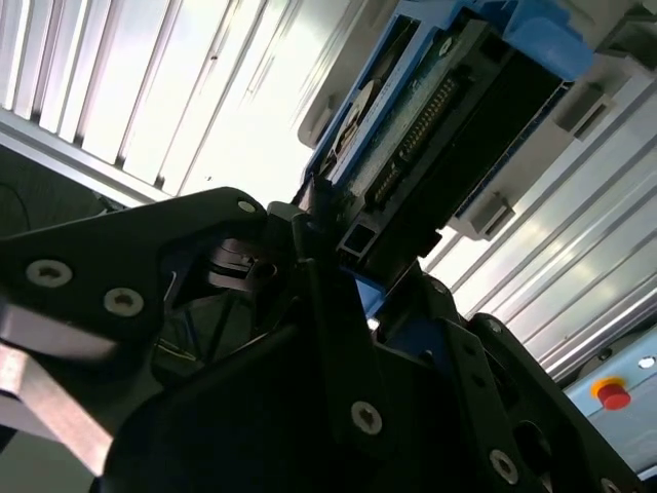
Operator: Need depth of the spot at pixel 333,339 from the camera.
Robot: 80 mm, roughly.
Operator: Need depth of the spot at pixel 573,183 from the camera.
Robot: 374 mm, roughly.
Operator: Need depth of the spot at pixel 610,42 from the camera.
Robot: 300 mm, roughly.
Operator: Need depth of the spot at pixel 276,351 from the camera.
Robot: 80 mm, roughly.
